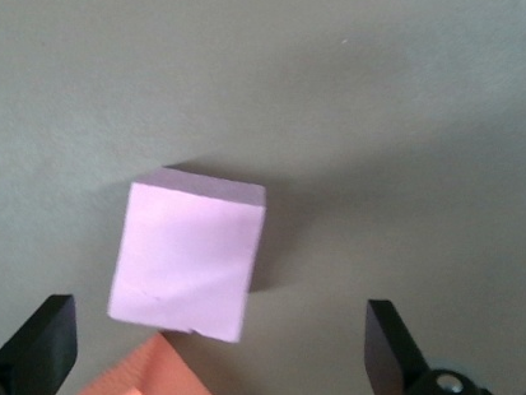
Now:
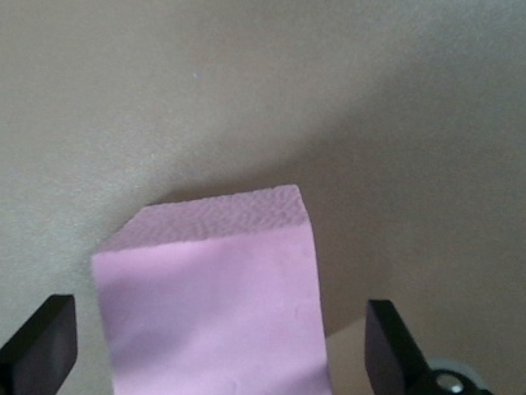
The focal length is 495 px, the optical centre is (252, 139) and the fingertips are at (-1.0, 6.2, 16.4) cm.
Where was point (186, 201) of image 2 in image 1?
[189, 173]
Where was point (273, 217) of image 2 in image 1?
[243, 198]
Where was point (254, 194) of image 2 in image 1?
[235, 183]
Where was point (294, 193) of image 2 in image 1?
[261, 190]
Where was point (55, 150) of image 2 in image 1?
[113, 109]
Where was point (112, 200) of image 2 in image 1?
[141, 155]
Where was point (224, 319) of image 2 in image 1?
[195, 245]
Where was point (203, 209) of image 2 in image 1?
[200, 180]
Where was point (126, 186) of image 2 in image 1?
[153, 149]
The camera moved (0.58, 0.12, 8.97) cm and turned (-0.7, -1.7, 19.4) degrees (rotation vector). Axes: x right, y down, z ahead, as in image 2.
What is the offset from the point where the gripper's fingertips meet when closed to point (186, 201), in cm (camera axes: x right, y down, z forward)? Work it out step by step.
Match in image 1: (189, 173)
Lens distortion: small
Corrected for the turn = (189, 173) rotated by (0.7, 1.7, -19.4) degrees = (217, 183)
Parallax in x = 217 - 186 = 31 px
Pixels from centre = 217 - 252 = -35 px
Depth = (focal length * move right - pixels from centre * move ahead) / parallax = (495 * 0.58 - (-35) * 8.97) / 31 = (287.1 - (-313.95)) / 31 = 601.05 / 31 = 19.4 cm
Right of the camera = (x - centre x) * depth / focal length = (186 - 252) * 19.4 / 495 = -2.6 cm
Down from the camera = (y - centre y) * depth / focal length = (201 - 139) * 19.4 / 495 = 2.4 cm
Offset = (right, down, depth) - fingertips = (-2.6, 2.4, 19.4) - (-1.0, 6.2, 16.4) = (-1.6, -3.8, 3.0) cm
Would closing now pinch that exact spot? no
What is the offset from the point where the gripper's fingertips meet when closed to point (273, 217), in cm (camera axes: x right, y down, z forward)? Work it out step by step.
Match in image 1: (243, 198)
Lens distortion: small
Corrected for the turn = (243, 198) rotated by (0.7, 1.7, -19.4) degrees = (276, 189)
Parallax in y = 189 - 217 = -28 px
Pixels from centre = 189 - 139 = 50 px
Depth = (focal length * move down - pixels from centre * move ahead) / parallax = (495 * 0.12 - 50 * 8.97) / (-28) = (59.4 - 448.5) / (-28) = -389.1 / (-28) = 13.9 cm
Right of the camera = (x - centre x) * depth / focal length = (273 - 252) * 13.9 / 495 = 0.6 cm
Down from the camera = (y - centre y) * depth / focal length = (217 - 139) * 13.9 / 495 = 2.2 cm
Offset = (right, down, depth) - fingertips = (0.6, 2.2, 13.9) - (-1.0, 6.2, 16.4) = (1.6, -4.0, -2.5) cm
Would closing now pinch that exact spot? no
